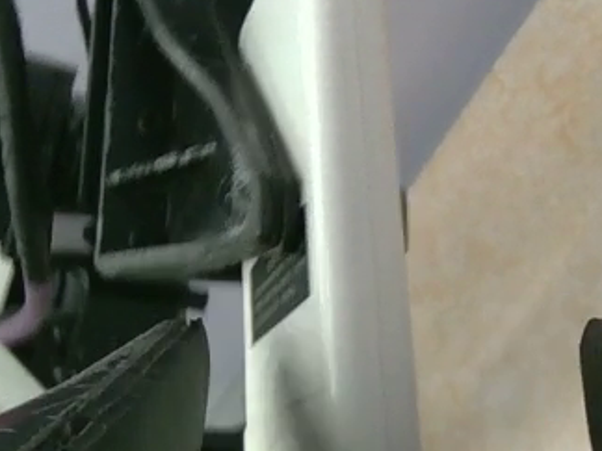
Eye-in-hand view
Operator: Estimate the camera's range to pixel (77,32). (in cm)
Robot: 65.2 centimeters.
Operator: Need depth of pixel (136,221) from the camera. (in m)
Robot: Somewhere near 0.208 meters.
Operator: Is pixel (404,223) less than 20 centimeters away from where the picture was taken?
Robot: yep
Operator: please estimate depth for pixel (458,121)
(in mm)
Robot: 683 millimeters or so.
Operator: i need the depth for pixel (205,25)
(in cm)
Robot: Estimated at 19.7 centimeters.
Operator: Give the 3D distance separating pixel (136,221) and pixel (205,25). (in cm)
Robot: I get 5.2 centimeters.
